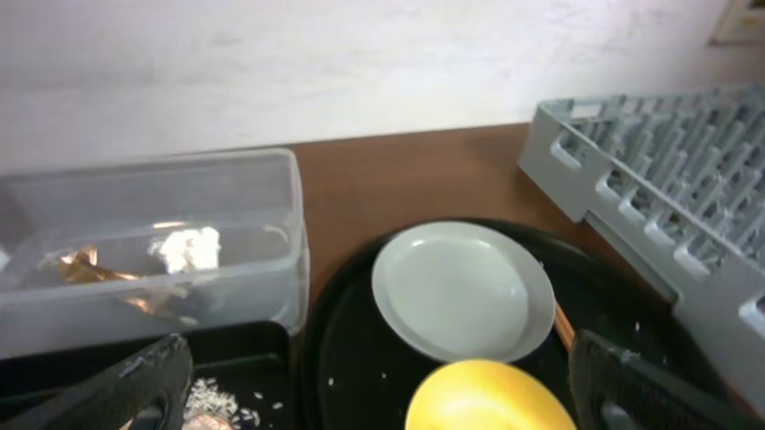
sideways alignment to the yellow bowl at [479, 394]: 8 centimetres to the right
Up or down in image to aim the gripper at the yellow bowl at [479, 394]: Down
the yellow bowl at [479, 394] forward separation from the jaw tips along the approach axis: 14 centimetres
